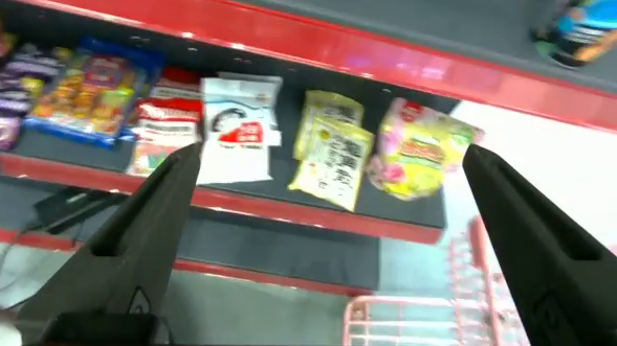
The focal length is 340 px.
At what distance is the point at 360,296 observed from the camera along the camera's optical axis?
1.01 metres

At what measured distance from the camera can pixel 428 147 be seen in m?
0.62

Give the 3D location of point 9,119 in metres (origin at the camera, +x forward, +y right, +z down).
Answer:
(0.630, -0.558, -0.100)

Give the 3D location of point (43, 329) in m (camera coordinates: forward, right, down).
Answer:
(0.061, -0.047, 0.028)

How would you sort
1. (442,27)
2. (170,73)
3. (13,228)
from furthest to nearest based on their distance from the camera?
(13,228) → (170,73) → (442,27)

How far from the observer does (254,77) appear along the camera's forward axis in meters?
0.75

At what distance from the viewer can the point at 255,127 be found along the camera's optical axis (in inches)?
26.96

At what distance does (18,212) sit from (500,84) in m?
1.17

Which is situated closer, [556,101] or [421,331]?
[556,101]

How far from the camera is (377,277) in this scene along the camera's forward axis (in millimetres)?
1035

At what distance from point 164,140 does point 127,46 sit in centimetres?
25.9

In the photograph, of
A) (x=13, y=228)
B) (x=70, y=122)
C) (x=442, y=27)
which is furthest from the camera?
(x=13, y=228)

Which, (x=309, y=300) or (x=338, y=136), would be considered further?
(x=309, y=300)

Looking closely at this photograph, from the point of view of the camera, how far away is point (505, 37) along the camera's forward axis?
34.7 cm

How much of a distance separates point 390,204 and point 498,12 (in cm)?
41.9

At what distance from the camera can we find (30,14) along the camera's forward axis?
0.70 metres

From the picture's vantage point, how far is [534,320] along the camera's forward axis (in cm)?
8.5

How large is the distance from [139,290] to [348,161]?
0.65 meters

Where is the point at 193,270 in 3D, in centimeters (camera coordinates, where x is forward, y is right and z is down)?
(100.6, -33.9, 28.7)

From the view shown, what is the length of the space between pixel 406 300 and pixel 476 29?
85.2 cm

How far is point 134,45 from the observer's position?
2.422 ft

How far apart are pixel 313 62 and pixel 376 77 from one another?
0.208 feet
